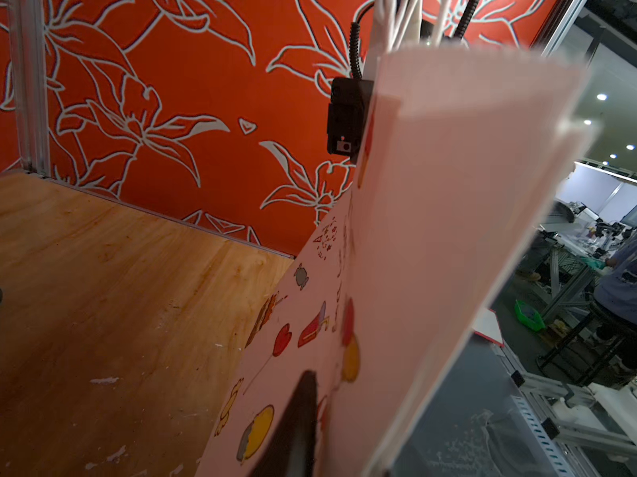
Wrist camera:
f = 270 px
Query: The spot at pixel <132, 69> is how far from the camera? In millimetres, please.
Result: 620 mm
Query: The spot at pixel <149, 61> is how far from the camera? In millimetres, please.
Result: 611 mm
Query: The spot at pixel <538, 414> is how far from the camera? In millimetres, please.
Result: 560 mm
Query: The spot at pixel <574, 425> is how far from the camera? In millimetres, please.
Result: 539 mm
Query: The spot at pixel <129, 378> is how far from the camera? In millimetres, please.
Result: 378 mm
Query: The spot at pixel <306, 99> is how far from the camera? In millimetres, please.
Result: 627 mm
